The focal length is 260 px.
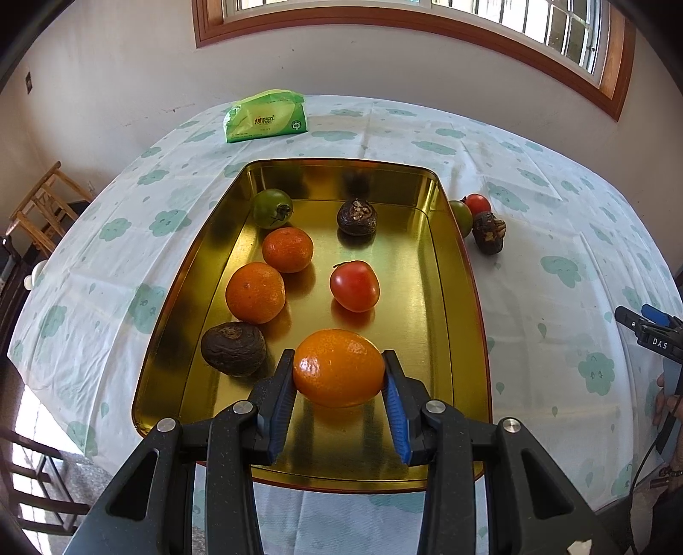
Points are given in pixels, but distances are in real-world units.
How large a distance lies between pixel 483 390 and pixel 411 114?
1.776 feet

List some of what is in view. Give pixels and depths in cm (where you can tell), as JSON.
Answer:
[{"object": "gold tray", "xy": [435, 299], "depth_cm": 19.1}, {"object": "table", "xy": [555, 265], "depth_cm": 21.6}, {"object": "held orange", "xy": [339, 366], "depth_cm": 9.7}, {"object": "window", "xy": [490, 25]}]

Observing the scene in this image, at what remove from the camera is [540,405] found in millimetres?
137

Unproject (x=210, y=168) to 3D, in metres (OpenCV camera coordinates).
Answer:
(-0.180, -0.169, 0.307)

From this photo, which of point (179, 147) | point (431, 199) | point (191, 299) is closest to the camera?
point (191, 299)

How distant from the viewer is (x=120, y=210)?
0.27m

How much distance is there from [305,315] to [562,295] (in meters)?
0.25

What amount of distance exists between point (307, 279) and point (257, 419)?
13.5cm

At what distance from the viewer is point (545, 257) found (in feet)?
0.73

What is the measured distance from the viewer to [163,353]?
0.12m

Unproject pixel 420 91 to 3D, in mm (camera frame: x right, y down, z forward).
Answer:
(247, -610, 607)

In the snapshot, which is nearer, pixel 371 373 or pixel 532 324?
pixel 371 373

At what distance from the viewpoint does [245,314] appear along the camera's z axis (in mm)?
157

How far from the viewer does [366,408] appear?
146 millimetres

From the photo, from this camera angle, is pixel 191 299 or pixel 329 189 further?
pixel 329 189

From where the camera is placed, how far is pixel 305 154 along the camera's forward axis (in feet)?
1.05

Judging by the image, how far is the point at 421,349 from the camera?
168 millimetres

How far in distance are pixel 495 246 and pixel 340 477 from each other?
0.21 meters
